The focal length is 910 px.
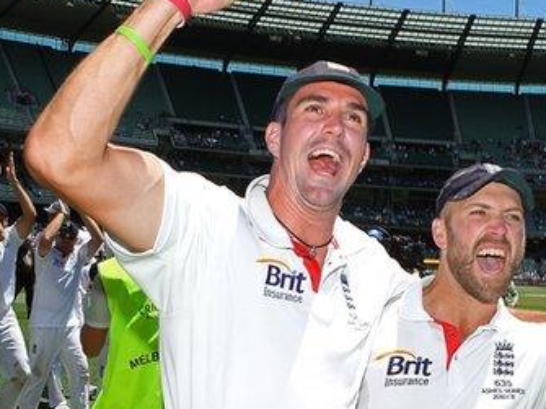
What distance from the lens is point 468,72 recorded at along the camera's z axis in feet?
229

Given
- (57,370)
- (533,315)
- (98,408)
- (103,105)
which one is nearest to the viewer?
(103,105)

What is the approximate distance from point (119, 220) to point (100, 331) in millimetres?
6674

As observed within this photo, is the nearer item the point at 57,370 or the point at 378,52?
the point at 57,370

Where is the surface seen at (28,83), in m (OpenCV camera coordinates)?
(-17.46, -8.64, 66.85)

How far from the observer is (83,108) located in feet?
7.51

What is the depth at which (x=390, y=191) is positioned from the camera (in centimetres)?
7399

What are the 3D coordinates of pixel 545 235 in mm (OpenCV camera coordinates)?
(20908, 2374, 68398)

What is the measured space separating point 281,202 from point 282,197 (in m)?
0.02

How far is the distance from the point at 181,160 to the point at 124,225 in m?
68.3

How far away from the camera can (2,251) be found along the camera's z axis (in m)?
9.86

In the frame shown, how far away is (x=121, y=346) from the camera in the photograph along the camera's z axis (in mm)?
5347

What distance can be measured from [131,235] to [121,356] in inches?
118

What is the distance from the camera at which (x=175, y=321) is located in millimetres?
2569

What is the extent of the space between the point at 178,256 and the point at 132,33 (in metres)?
0.62

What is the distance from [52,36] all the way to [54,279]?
195ft

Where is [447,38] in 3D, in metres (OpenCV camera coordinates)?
(12.01, -11.47, 61.98)

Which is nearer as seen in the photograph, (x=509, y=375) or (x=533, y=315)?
(x=509, y=375)

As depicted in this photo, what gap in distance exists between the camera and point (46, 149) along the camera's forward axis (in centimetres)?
228

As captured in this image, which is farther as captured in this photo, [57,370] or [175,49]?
[175,49]

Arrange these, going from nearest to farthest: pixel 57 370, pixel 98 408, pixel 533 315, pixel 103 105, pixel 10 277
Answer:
pixel 103 105
pixel 533 315
pixel 98 408
pixel 10 277
pixel 57 370

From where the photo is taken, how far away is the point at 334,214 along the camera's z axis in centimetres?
292

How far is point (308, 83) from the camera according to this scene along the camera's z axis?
2.95 metres
